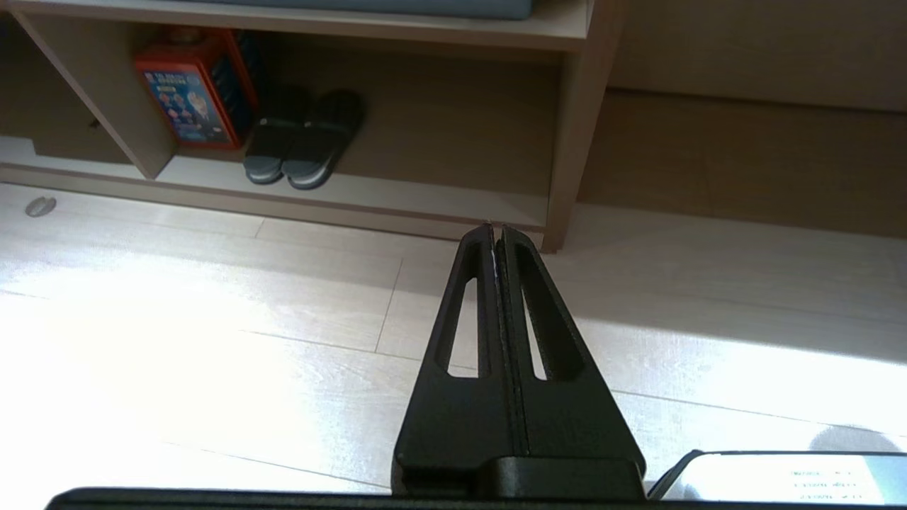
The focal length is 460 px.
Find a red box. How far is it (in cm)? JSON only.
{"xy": [187, 71], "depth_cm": 82.8}
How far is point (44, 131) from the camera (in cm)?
101.7
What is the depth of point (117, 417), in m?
0.729
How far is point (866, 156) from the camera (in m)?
0.994
